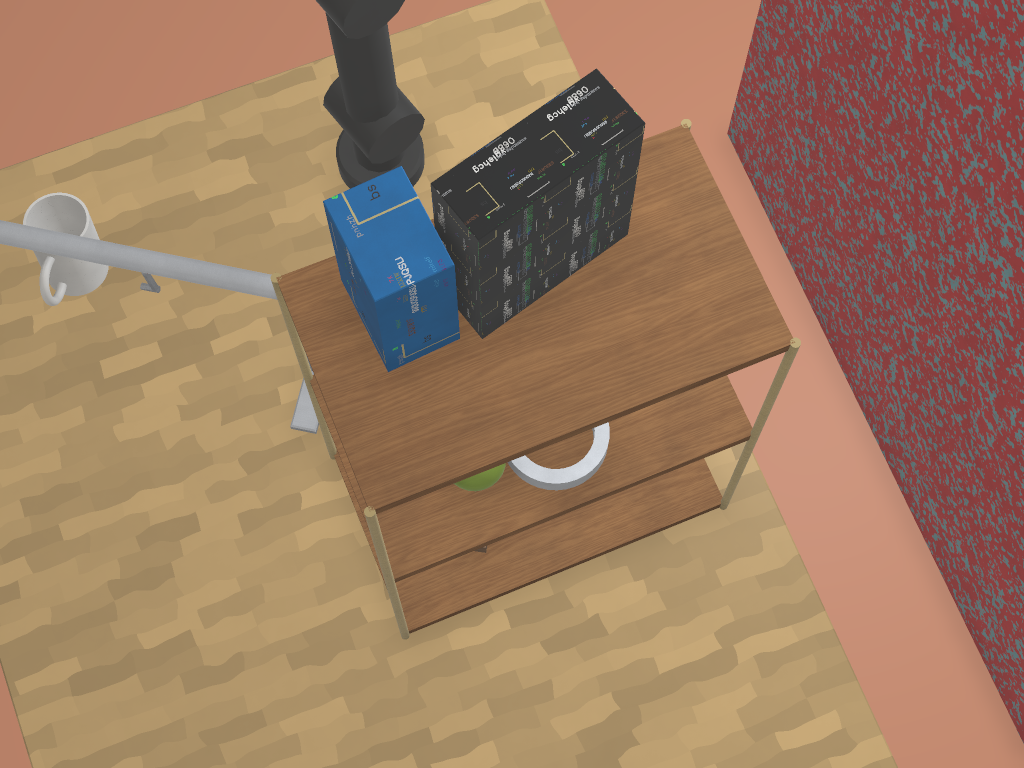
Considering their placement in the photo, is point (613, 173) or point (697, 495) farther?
point (697, 495)

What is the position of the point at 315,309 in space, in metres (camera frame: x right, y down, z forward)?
(-0.167, -0.063, 1.488)

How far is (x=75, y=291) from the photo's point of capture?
194.0 centimetres

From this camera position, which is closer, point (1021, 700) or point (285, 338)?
point (285, 338)

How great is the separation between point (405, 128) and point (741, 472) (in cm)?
54.4

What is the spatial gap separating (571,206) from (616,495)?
2.180ft

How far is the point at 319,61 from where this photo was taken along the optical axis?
216.0cm

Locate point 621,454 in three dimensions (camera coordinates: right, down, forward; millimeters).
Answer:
(107, 69, 1713)

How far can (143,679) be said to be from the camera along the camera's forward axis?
191.0 centimetres

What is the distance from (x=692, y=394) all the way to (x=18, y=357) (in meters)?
0.809

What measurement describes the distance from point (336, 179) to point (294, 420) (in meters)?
0.311

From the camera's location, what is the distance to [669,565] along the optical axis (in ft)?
6.408

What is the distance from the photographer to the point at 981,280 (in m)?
2.105

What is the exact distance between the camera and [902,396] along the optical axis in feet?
8.275

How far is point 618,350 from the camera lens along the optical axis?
1476mm

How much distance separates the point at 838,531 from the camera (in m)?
2.662

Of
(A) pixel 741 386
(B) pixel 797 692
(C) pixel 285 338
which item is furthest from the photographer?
(A) pixel 741 386
